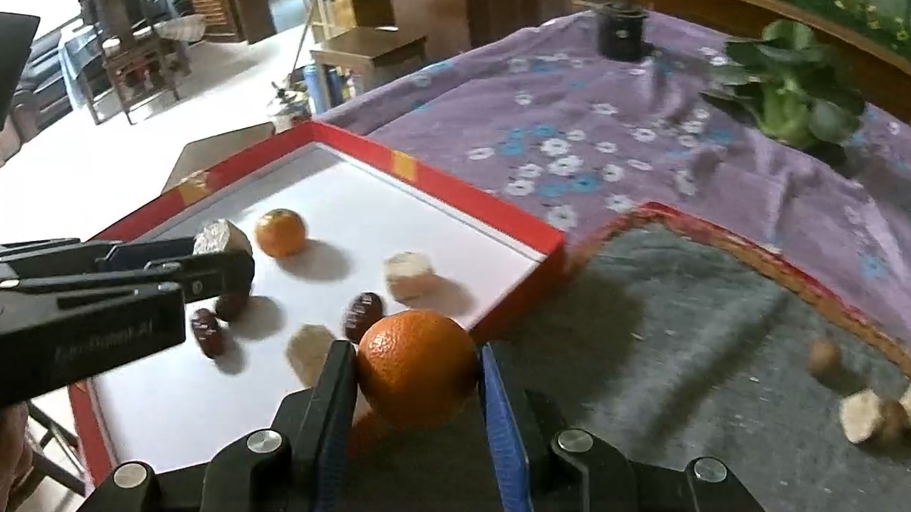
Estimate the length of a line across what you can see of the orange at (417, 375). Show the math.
Actual size ≈ 3.1 cm
Opposite edges: (417, 309), (417, 427)
Apparent size = 427 - 309 = 118 px
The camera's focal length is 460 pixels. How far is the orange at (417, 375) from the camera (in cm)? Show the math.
Distance = focal length × actual size / apparent size = 460 × 3.1 / 118 = 12.1 cm
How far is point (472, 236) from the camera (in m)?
0.28
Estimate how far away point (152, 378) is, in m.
0.22
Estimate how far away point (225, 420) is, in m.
0.20
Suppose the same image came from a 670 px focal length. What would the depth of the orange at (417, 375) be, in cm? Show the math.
Distance = focal length × actual size / apparent size = 670 × 3.1 / 118 = 17.6 cm
